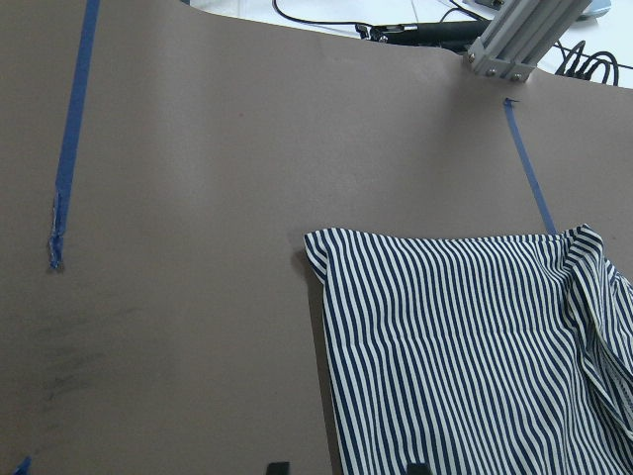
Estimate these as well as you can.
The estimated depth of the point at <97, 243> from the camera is 29.8 centimeters.
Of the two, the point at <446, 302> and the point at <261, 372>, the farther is the point at <446, 302>.
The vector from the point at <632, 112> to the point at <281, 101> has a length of 43.5 centimeters.
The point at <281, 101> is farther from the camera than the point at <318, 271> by 6.6 centimeters.
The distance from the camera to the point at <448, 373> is 32.4 centimeters.
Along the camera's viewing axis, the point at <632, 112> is 54.6 centimeters out.
